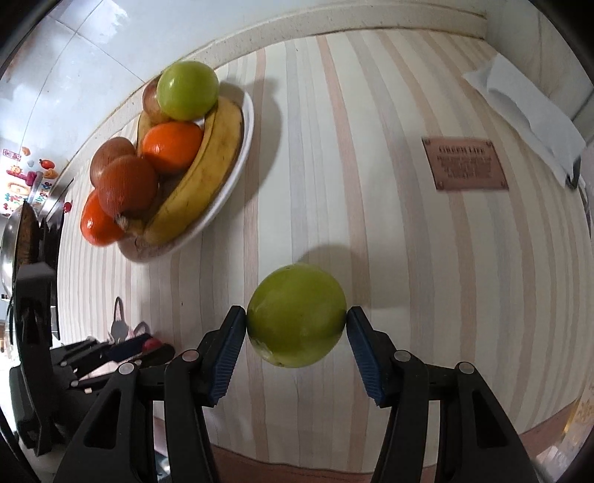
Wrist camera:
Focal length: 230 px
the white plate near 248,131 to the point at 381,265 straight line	140 millimetres
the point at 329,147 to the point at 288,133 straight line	42 millimetres
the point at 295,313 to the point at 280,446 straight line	144 millimetres
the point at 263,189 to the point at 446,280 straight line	155 millimetres
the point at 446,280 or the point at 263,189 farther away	The point at 263,189
